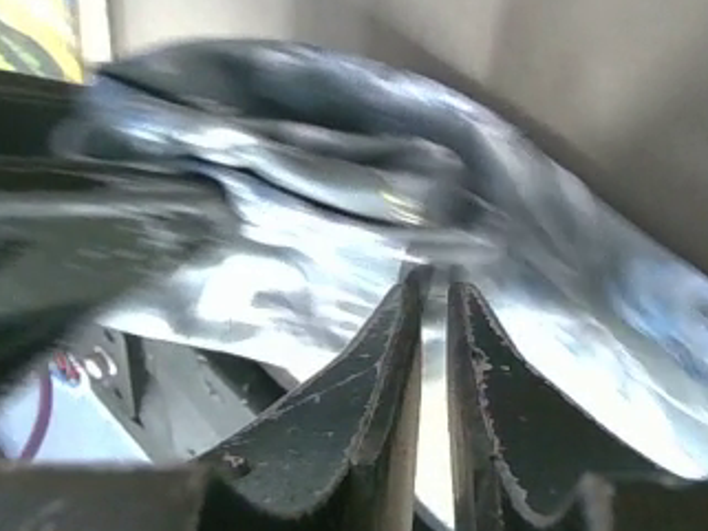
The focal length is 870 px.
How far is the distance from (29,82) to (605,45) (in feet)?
0.304

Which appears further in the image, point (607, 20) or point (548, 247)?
point (548, 247)

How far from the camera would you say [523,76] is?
0.135 meters

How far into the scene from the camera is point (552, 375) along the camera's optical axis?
0.482 feet

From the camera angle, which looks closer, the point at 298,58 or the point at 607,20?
the point at 607,20

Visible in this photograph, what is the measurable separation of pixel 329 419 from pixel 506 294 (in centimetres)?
5.9

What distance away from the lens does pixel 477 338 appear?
115mm

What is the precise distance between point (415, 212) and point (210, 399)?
0.672ft

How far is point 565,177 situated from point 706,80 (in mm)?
31

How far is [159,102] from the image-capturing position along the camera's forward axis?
0.142 m

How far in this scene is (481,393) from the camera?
9.6 cm

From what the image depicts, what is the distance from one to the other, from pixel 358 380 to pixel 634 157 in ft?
0.187

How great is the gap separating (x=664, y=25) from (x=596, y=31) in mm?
12

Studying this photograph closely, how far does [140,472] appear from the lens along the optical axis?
0.036m

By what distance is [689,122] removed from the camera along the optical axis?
0.116 metres

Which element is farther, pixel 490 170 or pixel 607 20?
pixel 490 170

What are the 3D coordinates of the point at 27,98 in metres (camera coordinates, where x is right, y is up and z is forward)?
(-0.052, 0.027, 0.143)

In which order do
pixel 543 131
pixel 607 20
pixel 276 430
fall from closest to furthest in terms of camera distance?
pixel 276 430 → pixel 607 20 → pixel 543 131

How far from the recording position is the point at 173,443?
37.6 centimetres

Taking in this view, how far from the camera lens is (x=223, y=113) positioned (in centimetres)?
14.4

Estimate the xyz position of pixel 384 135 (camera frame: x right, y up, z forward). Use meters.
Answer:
(0.005, 0.022, 0.146)

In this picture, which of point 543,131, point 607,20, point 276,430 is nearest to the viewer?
point 276,430

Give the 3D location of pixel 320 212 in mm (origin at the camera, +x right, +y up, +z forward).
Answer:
(-5, 9, 142)
